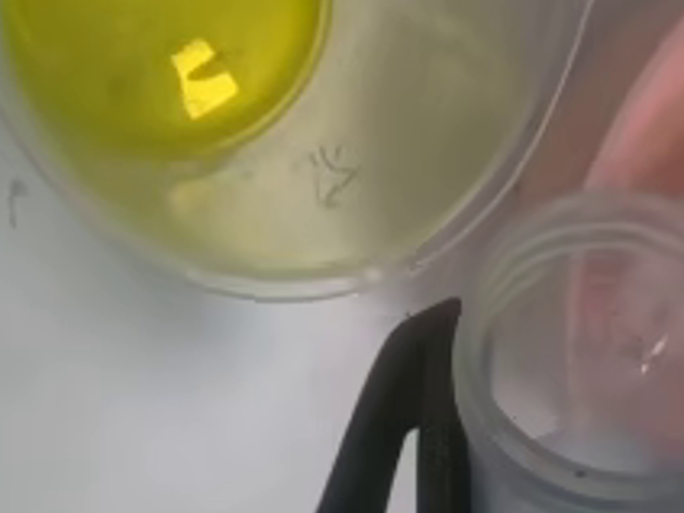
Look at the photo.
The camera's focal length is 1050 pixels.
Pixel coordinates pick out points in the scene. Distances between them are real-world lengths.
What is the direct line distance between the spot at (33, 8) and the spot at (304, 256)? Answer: ~3.1 inches.
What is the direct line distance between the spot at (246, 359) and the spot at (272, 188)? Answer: ~1.7 inches.
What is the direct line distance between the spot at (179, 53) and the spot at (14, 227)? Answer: ~2.0 inches.
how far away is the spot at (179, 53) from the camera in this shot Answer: ~9.4 inches.
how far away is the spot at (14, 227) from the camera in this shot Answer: ~9.4 inches.
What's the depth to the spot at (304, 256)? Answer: ~10.3 inches.
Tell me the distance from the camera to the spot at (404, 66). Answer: ~10.2 inches.
